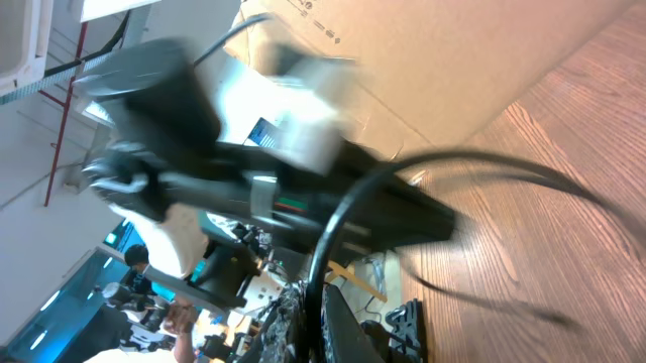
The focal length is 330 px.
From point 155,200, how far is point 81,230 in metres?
6.010

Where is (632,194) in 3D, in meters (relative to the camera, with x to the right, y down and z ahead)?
(0.445, 0.021, 0.463)

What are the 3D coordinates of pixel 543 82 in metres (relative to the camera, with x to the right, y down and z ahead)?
(0.530, -0.232, 0.770)

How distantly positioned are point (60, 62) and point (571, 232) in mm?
4751

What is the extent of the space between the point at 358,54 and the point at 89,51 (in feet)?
14.158

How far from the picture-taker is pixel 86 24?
3633 mm

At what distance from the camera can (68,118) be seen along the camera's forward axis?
14.694 feet

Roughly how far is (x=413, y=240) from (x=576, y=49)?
831 mm

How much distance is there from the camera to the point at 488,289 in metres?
0.562

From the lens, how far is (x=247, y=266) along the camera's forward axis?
1.521 ft

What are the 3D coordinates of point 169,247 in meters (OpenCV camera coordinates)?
(-0.165, 0.074, 0.356)

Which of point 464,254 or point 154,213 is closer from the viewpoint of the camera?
point 154,213

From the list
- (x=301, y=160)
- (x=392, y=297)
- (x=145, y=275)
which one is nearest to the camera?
(x=301, y=160)

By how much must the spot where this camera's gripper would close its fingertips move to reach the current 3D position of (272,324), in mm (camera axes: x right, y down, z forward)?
(-10, -4, -25)

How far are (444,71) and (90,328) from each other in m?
5.629

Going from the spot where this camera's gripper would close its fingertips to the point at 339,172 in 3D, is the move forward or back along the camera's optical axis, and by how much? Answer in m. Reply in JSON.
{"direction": "forward", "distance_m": 0.100}

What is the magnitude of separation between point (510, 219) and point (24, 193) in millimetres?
5925

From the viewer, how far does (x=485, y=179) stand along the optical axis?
0.735 metres

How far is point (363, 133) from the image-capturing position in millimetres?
922

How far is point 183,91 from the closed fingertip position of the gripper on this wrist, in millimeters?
129

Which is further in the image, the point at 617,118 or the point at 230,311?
the point at 617,118

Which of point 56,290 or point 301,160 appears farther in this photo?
point 56,290

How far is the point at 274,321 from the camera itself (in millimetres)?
71

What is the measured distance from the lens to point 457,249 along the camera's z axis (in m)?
0.681

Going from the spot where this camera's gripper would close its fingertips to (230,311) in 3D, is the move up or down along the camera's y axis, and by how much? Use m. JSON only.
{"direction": "down", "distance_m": 0.143}

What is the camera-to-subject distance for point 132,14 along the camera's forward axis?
3.935 m

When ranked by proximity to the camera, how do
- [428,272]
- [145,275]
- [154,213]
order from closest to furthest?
1. [154,213]
2. [145,275]
3. [428,272]
